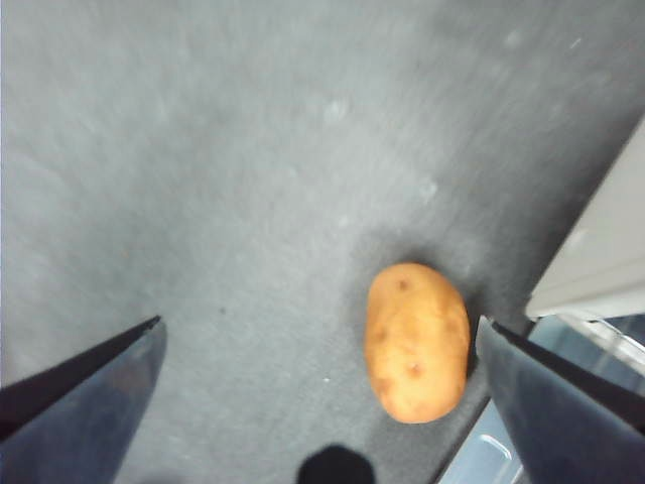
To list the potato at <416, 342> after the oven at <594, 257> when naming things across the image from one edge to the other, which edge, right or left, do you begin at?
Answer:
right
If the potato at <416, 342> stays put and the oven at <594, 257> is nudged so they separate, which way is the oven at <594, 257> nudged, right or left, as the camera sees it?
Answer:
right
